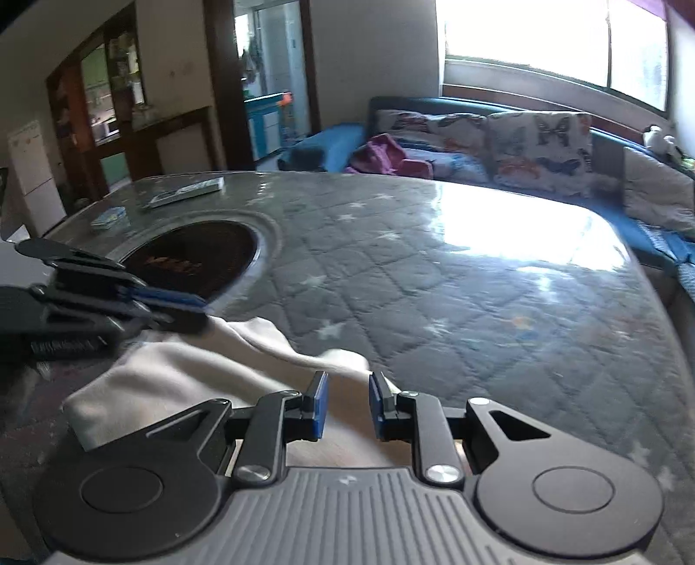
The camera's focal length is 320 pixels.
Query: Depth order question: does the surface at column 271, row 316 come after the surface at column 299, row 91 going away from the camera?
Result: No.
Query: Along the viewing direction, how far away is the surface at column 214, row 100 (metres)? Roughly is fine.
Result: I'd say 1.9m.
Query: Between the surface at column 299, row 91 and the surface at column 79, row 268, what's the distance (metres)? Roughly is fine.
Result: I get 4.3m.
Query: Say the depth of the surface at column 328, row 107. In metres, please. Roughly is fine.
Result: About 1.8m.
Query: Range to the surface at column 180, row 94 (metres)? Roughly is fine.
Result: Estimated at 1.9m.
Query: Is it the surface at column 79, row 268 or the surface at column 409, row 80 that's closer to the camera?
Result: The surface at column 79, row 268 is the nearer one.
